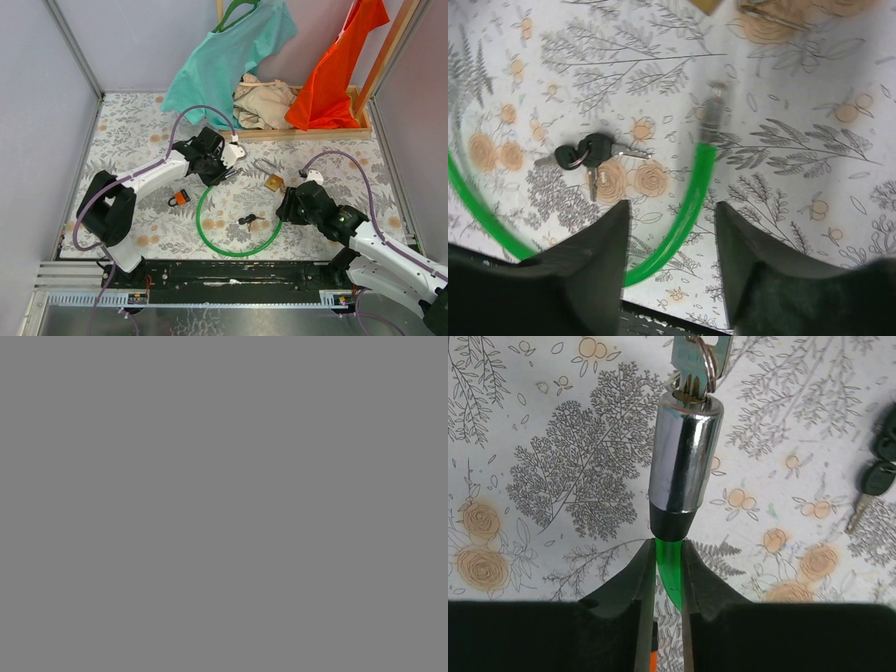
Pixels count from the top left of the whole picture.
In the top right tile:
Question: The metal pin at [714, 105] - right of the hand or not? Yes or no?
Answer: Yes.

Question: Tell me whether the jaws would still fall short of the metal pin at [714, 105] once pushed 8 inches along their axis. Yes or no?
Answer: No.

